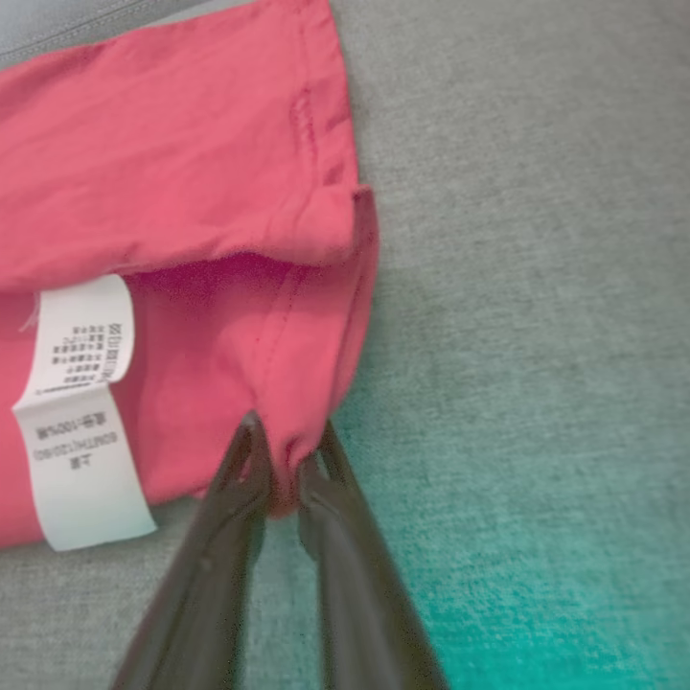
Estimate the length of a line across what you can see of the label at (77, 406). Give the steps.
Actual size ≈ 6.2 cm
Endpoints: (66, 288), (92, 545)
Apparent size = √((92 - 66)² + (545 - 288)²) = 258 px
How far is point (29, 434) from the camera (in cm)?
10.2
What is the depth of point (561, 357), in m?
0.10
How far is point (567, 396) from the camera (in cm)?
9.6
